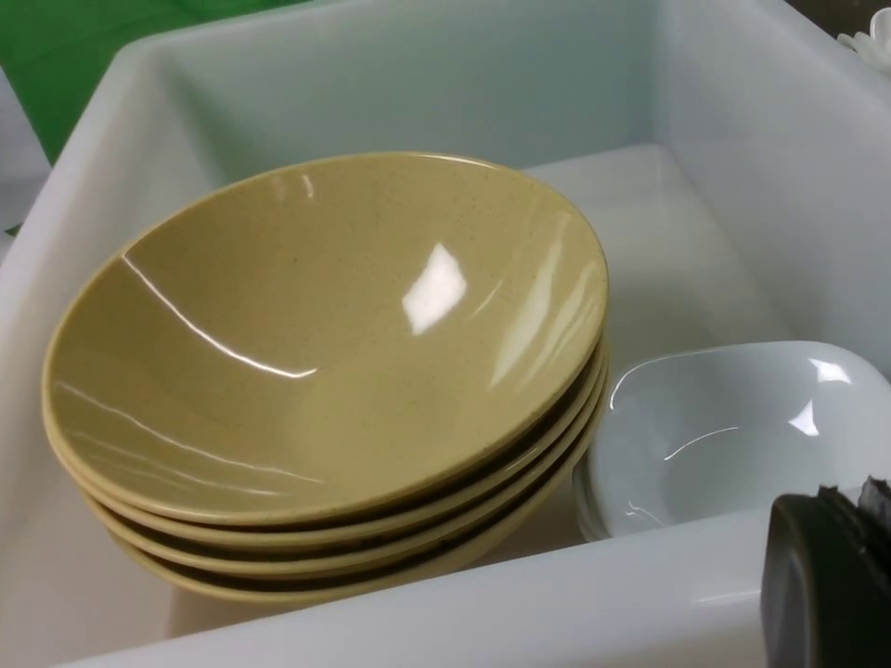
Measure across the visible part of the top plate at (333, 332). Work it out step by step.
Actual span ≈ 21.0 cm
Edges: (43, 397), (606, 284)
Apparent span = √((606 - 43)² + (397 - 284)²) = 574 px
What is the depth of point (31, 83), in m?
0.667
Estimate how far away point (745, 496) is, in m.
0.326
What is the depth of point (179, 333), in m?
0.384
